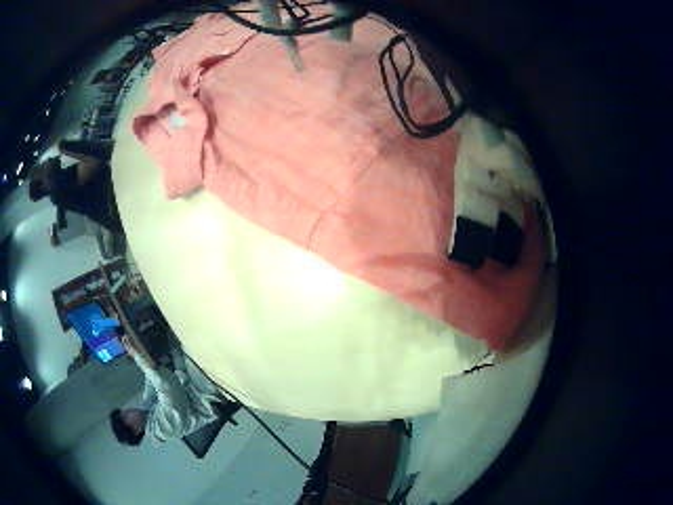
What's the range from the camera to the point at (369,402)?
4.8 in
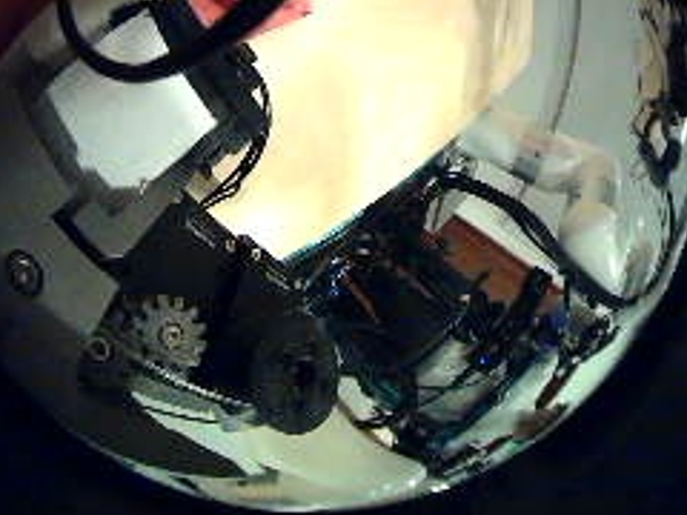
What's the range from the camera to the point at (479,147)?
12.1 in
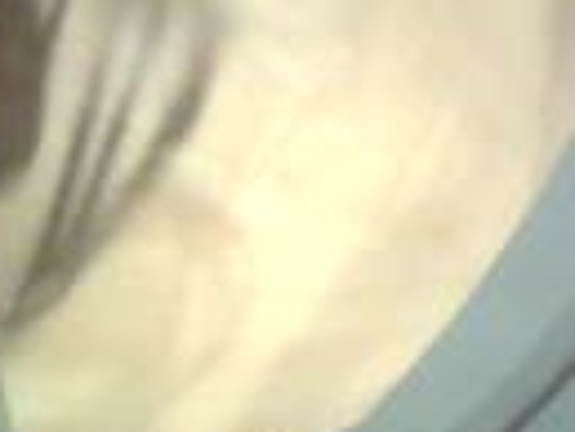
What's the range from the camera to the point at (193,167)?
3.8 in
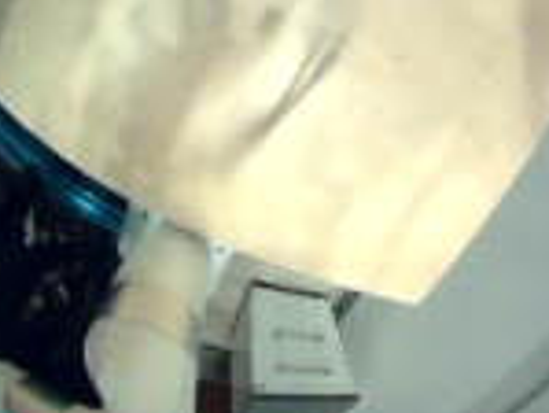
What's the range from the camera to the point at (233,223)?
12.2 in
